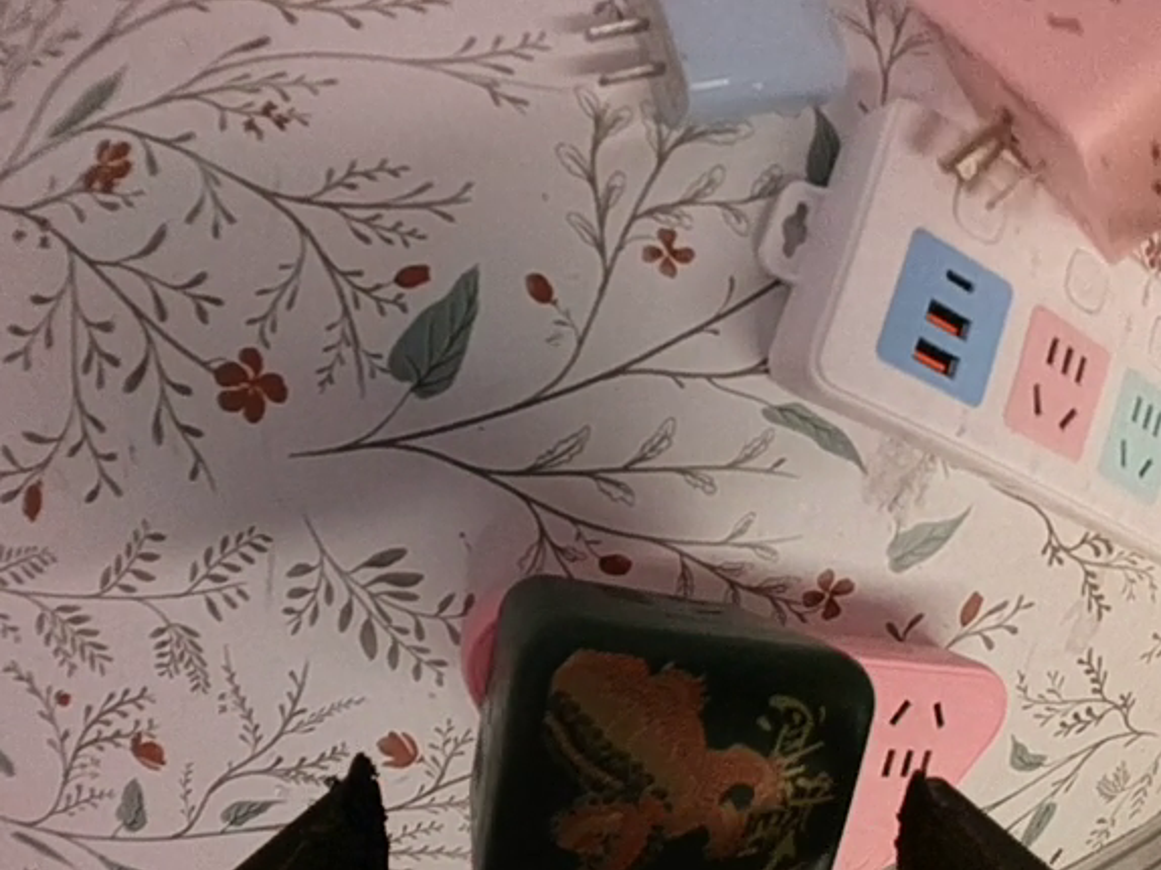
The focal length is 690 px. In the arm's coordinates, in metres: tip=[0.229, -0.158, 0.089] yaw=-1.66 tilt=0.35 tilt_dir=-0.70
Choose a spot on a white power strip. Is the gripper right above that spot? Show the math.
White power strip: pixel (955, 318)
Where the gripper would land: (643, 820)
Gap right in the image: about 0.087 m
Gap up in the image: about 0.078 m
Image right, in the arm's axes = (cos(yaw), sin(yaw)) = (cos(-1.66), sin(-1.66)) = (-0.089, -0.996)
Image up, in the arm's axes = (-sin(yaw), cos(yaw)) = (0.996, -0.089)
Move = gap right * image right + gap up * image up = 0.087 * (-0.089, -0.996) + 0.078 * (0.996, -0.089) = (0.070, -0.094) m
New position = tip + move = (0.229, -0.158) + (0.070, -0.094) = (0.299, -0.252) m
Length of the move = sqrt(0.070^2 + (-0.094)^2) = 0.117 m
Lined up (within 0.02 m)? 0.117 >= 0.02, so no
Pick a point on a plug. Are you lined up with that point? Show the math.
Plug: pixel (731, 57)
Where the gripper would land: (643, 820)
Gap right in the image: about 0.032 m
Gap up in the image: about 0.135 m
Image right, in the arm's axes = (cos(yaw), sin(yaw)) = (cos(-1.66), sin(-1.66)) = (-0.089, -0.996)
Image up, in the arm's axes = (-sin(yaw), cos(yaw)) = (0.996, -0.089)
Move = gap right * image right + gap up * image up = 0.032 * (-0.089, -0.996) + 0.135 * (0.996, -0.089) = (0.132, -0.044) m
New position = tip + move = (0.229, -0.158) + (0.132, -0.044) = (0.361, -0.202) m
Length of the move = sqrt(0.132^2 + (-0.044)^2) = 0.139 m
Lined up (within 0.02 m)? 0.139 >= 0.02, so no
